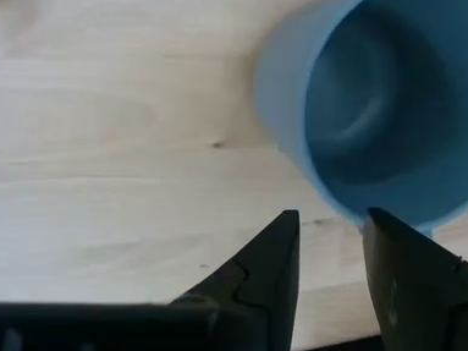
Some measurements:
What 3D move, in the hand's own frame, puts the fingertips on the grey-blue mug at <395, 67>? right by 4.4 centimeters, up by 2.9 centimeters, forward by 10.5 centimeters
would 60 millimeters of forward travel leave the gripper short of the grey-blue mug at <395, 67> yep
